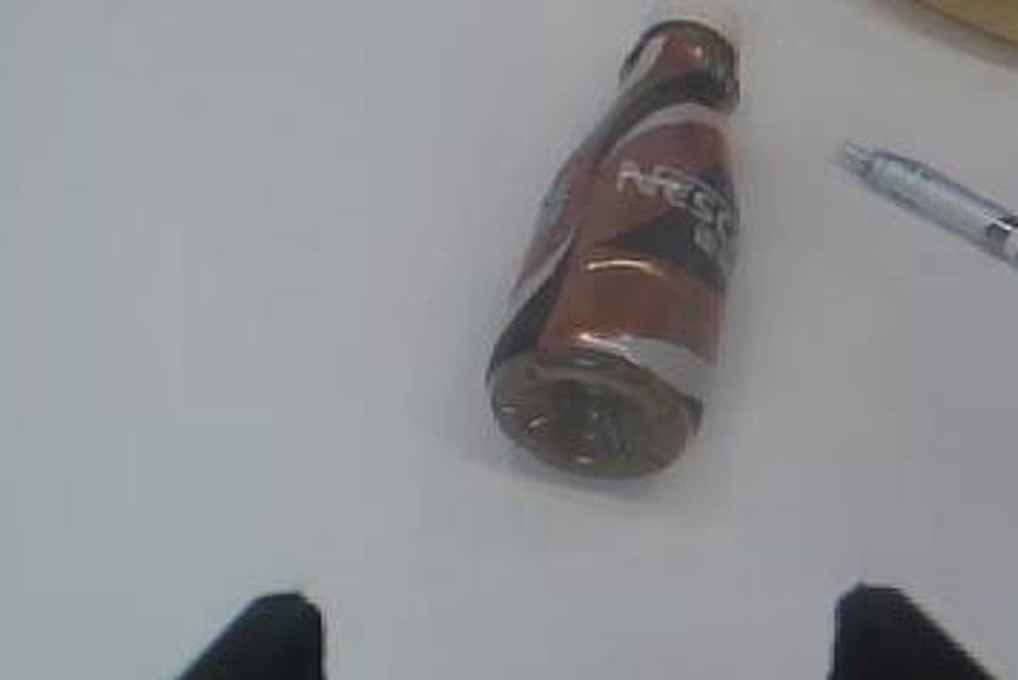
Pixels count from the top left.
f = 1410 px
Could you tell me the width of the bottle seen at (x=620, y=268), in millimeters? Roughly 55 mm
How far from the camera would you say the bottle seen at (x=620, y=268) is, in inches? Roughly 14.3 in
